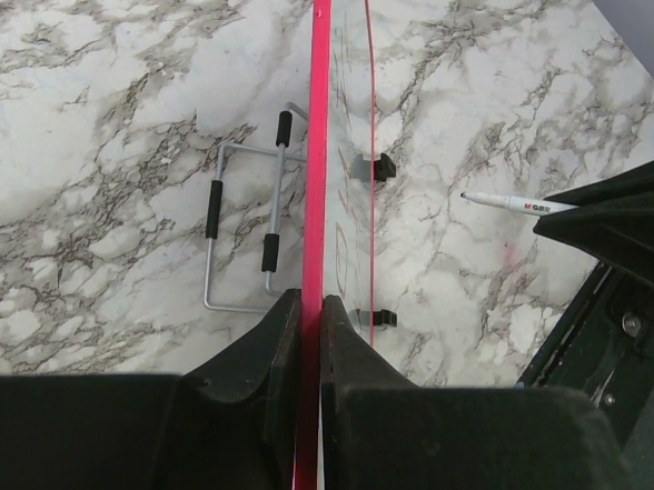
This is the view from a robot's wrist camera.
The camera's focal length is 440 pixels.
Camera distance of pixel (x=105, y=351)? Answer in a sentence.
I'd say 13.3 in.
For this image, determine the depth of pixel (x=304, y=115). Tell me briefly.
17.4 in or so.
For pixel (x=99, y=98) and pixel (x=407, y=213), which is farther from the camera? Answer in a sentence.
My answer is pixel (x=407, y=213).
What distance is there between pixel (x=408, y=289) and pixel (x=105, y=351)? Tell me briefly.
Around 11.0 in, point to point.
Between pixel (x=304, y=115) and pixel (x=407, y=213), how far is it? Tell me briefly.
About 5.8 in.
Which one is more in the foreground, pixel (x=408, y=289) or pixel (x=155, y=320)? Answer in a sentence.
The closer one is pixel (x=155, y=320).
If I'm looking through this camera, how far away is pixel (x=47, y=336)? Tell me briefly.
Depth: 12.9 in.
